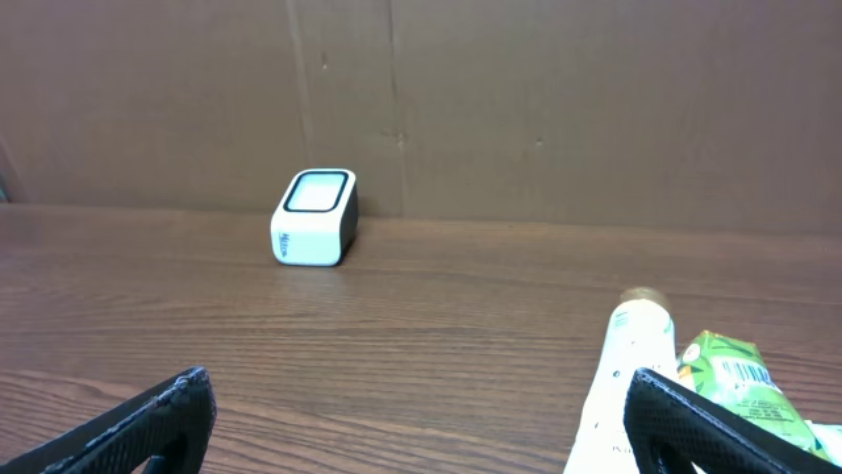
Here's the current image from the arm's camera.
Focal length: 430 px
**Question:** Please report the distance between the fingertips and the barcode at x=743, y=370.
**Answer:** 10.8in

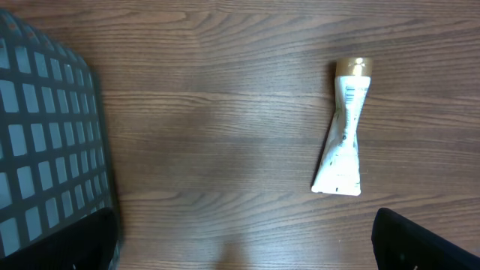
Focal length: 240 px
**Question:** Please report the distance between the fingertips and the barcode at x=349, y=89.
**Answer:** 11.7in

